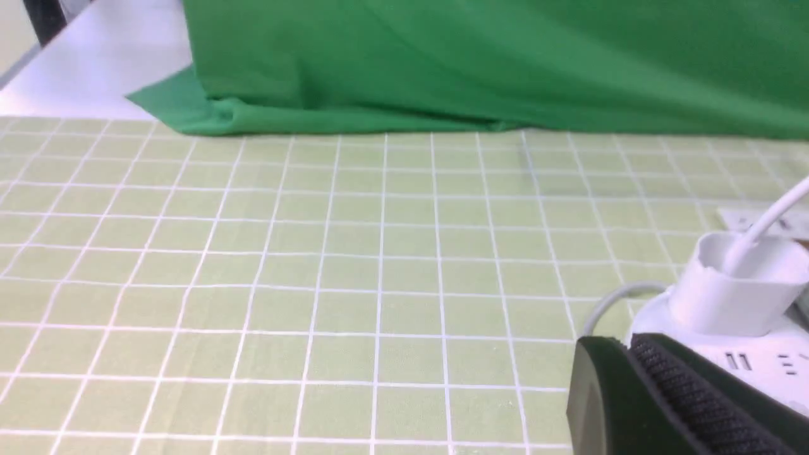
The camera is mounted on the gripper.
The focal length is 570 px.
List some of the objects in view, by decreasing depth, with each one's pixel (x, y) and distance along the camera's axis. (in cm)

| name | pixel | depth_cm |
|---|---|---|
| green cloth | [734, 67] | 55.7 |
| white power strip | [775, 363] | 36.7 |

